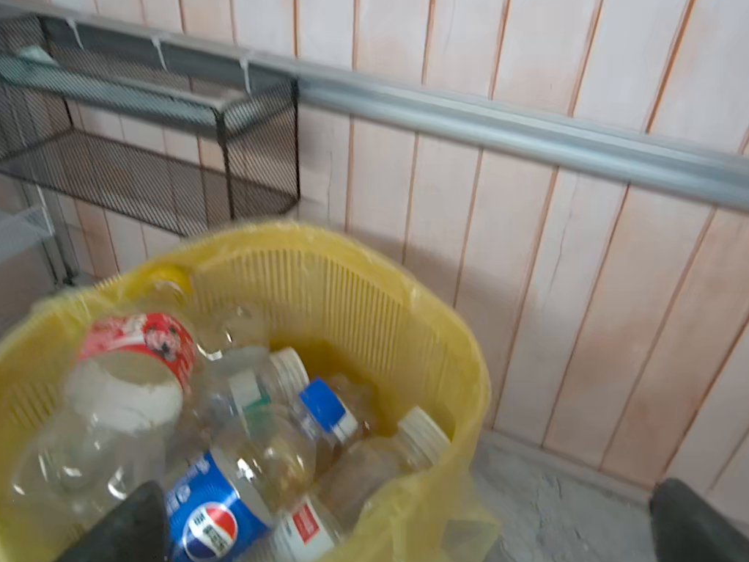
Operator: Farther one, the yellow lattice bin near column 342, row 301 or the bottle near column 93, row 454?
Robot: Seen from the camera, of the yellow lattice bin near column 342, row 301 and the bottle near column 93, row 454 the further one is the yellow lattice bin.
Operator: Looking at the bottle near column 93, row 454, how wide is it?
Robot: The breadth of the bottle near column 93, row 454 is about 6.9 cm.
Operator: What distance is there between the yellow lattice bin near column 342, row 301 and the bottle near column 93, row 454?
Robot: Between the yellow lattice bin near column 342, row 301 and the bottle near column 93, row 454, the distance is 19.0 cm.
